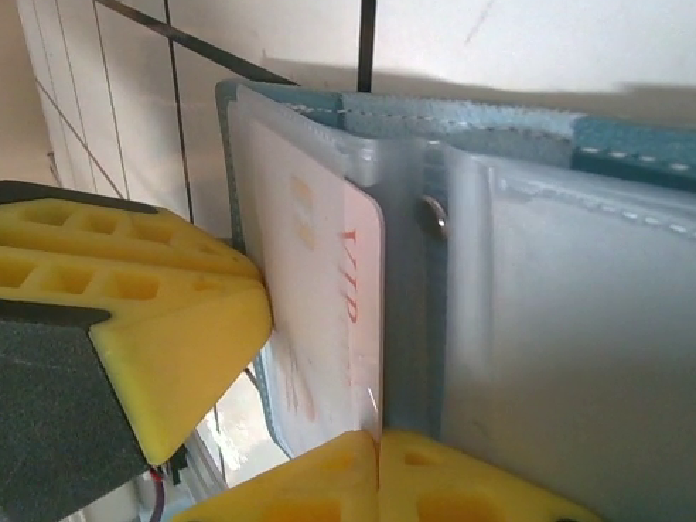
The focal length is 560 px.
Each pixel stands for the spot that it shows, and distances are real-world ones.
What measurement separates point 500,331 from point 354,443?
0.029 meters

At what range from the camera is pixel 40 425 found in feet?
0.342

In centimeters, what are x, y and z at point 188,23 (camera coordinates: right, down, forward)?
(-4.2, -6.3, 14.8)

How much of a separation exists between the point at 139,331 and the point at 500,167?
0.071 meters

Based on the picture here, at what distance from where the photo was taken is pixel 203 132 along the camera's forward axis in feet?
0.530

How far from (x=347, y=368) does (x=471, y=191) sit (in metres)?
0.040

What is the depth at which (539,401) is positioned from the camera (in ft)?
0.225

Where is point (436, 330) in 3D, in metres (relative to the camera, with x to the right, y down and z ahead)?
(0.013, 0.010, 0.082)

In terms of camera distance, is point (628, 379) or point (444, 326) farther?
point (444, 326)

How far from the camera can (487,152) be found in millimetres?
68

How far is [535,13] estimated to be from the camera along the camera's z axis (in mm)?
59

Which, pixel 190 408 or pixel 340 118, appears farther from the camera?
pixel 190 408

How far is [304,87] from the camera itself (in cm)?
10.3

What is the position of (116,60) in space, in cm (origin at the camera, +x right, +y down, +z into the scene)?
(-9.4, -8.1, 22.7)

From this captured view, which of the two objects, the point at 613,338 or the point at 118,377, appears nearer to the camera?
the point at 613,338

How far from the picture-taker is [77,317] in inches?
3.91

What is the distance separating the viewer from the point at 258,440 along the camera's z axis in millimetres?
198

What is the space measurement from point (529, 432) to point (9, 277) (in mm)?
100

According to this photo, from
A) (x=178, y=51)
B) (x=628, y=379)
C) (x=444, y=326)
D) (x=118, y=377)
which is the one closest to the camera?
(x=628, y=379)

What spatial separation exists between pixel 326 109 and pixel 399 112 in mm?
18

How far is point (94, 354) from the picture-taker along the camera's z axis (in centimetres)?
10.0

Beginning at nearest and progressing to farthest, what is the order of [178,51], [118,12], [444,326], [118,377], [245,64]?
1. [444,326]
2. [118,377]
3. [245,64]
4. [178,51]
5. [118,12]
